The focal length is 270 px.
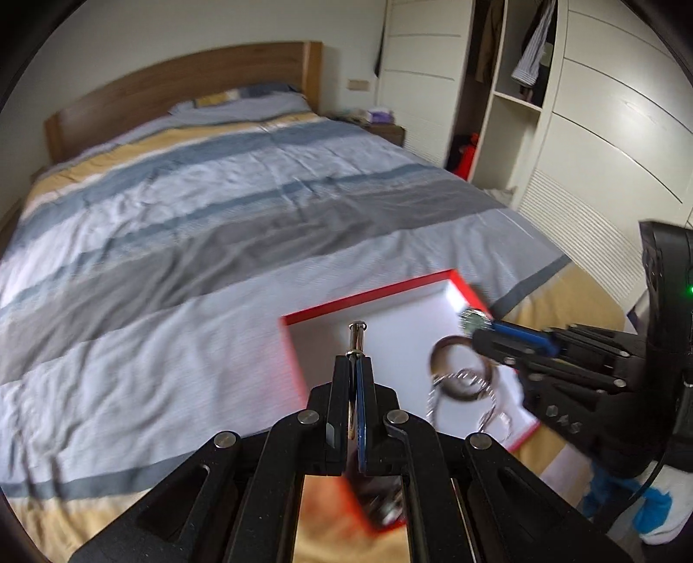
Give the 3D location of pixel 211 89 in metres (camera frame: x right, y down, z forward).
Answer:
(-0.804, -1.176, 1.026)

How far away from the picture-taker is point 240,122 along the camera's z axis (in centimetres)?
101.1

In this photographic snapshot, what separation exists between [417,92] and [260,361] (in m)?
1.771

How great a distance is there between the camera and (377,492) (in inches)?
6.54

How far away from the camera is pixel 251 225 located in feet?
1.332

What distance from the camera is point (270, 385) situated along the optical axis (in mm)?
232

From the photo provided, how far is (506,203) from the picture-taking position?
1175 millimetres

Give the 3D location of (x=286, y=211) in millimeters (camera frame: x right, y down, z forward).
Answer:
(-113, -146, 440)

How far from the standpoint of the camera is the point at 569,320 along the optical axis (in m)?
0.305

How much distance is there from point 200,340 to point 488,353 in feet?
0.895

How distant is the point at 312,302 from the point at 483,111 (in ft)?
5.583

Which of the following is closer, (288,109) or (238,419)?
(238,419)

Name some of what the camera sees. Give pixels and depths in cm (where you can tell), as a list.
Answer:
- red box (368, 305): 28.0 cm
- thin silver bangle (357, 336)
- silvery chain (490, 390)

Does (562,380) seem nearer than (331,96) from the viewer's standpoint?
Yes

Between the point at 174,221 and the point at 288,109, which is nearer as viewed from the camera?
the point at 174,221

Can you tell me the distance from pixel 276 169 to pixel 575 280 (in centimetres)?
70.4

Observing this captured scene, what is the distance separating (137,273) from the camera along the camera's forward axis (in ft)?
1.022

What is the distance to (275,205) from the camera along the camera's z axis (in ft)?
1.503
